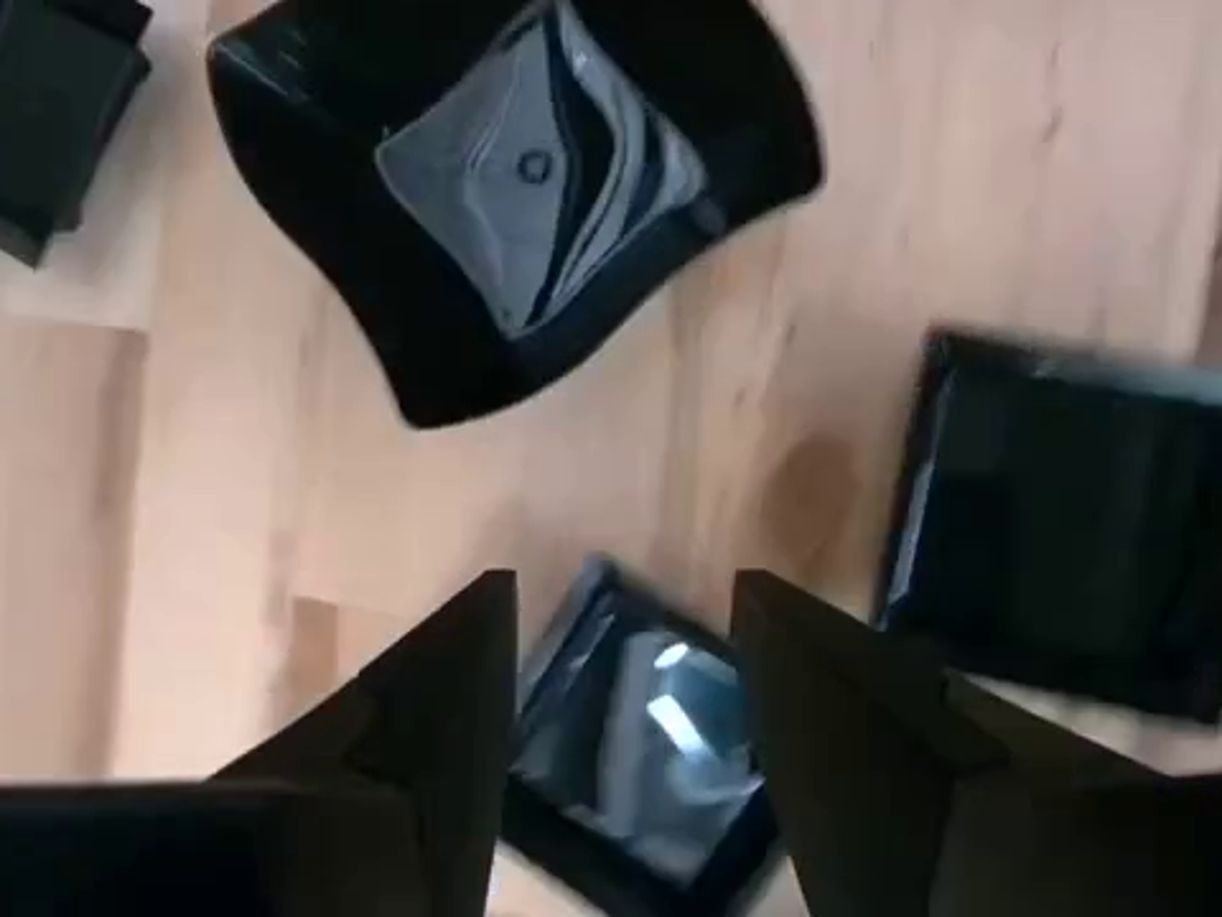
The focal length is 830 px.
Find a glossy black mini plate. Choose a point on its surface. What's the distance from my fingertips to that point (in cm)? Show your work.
Where the fingertips would meet: at (636, 600), depth ~ 10.9 cm
Glossy black mini plate: at (1098, 462), depth ~ 15.3 cm
Forward = object depth - fingertip depth = 15.3 - 10.9 = 4.4 cm
Right of the fingertips ~ 9.1 cm
Down from the fingertips ~ -1.8 cm
Total distance = sqrt(forward**2 + right**2 + down**2) = sqrt(4.4**2 + 9.1**2 + (-1.8)**2) = 10.3 cm
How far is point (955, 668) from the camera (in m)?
0.158
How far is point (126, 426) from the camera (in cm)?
19.7
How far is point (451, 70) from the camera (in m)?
0.154
